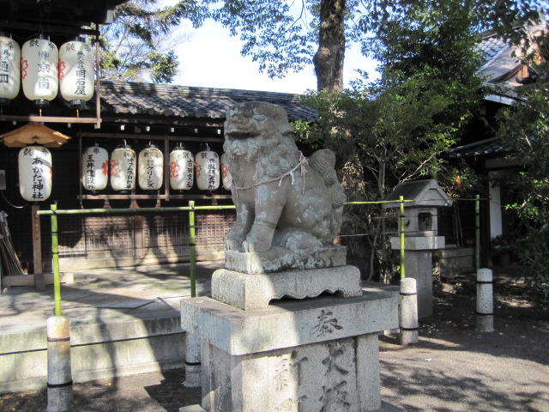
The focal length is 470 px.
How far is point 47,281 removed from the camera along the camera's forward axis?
826cm

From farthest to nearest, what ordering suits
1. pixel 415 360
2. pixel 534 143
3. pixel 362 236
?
1. pixel 362 236
2. pixel 534 143
3. pixel 415 360

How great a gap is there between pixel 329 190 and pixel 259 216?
67cm

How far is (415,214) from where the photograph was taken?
8.12 metres

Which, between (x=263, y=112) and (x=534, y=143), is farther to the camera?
(x=534, y=143)

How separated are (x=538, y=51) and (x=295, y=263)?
9055 mm

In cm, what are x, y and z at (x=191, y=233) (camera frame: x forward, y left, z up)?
(548, 96, -31)

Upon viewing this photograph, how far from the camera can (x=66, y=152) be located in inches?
386

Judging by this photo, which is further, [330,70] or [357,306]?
[330,70]

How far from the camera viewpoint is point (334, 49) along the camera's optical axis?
9.27 m

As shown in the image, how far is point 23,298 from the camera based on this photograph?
7254 millimetres

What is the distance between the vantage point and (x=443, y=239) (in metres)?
8.25

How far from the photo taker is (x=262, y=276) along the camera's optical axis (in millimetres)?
3350

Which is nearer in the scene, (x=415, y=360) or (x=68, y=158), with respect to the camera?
(x=415, y=360)

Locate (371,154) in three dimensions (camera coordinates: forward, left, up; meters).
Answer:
(8.77, -1.79, 0.96)

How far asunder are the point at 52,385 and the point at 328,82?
23.2ft

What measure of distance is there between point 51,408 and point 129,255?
591 cm

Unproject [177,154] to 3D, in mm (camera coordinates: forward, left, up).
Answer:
(10195, 2102, 1102)

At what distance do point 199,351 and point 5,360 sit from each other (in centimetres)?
212

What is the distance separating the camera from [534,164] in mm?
7496

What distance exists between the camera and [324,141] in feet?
28.1

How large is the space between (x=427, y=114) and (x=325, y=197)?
194 inches

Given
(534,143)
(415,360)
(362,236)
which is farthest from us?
(362,236)
